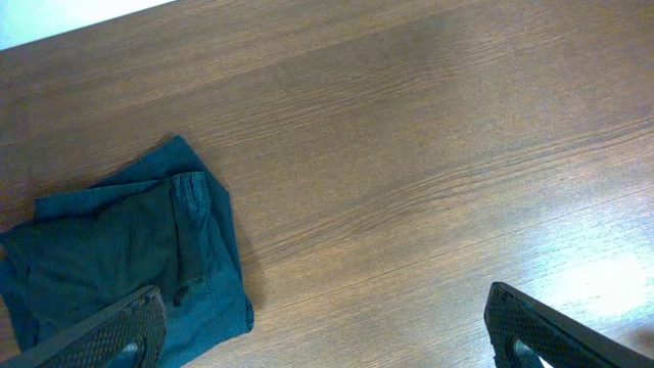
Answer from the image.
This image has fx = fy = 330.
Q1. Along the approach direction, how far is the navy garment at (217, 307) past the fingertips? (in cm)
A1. 22.1

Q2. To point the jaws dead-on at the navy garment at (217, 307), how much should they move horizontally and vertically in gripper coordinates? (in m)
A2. left by 0.134 and down by 0.236

